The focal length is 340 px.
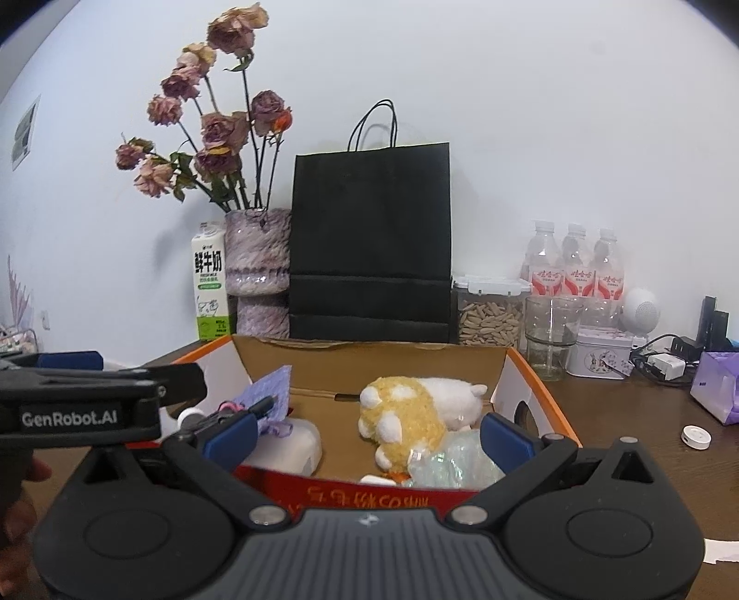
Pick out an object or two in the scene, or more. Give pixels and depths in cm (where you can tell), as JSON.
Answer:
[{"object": "purple pack", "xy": [720, 387]}, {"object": "small white disc", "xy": [695, 436]}, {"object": "glass", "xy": [549, 337]}, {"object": "yellow-and-white plush toy", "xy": [406, 415], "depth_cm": 25.3}, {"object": "purple cloth", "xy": [272, 383], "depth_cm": 30.0}, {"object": "snack jar", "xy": [489, 309], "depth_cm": 48.2}]

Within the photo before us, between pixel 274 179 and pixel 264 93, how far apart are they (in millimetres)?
218

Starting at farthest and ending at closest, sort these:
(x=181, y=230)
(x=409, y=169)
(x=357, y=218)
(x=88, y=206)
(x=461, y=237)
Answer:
(x=88, y=206)
(x=181, y=230)
(x=461, y=237)
(x=357, y=218)
(x=409, y=169)

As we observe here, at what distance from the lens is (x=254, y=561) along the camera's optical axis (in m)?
0.042

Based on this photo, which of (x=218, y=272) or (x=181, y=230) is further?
(x=181, y=230)

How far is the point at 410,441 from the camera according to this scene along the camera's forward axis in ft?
0.770

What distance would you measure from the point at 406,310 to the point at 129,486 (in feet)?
1.545

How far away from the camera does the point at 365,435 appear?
0.299 metres

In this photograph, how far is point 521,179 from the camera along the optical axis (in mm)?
517

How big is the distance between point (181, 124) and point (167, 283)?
411mm

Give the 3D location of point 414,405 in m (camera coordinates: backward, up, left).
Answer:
(-0.267, -0.057, -0.035)

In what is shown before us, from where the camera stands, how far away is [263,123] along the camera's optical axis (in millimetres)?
429

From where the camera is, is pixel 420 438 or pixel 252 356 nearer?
pixel 420 438

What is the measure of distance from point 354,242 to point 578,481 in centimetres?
47.6

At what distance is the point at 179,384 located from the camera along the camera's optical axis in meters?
0.149

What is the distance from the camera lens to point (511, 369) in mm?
329

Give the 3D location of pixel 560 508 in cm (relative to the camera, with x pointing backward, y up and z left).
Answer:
(-5.2, -3.4, -3.6)

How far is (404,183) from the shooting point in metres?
0.466
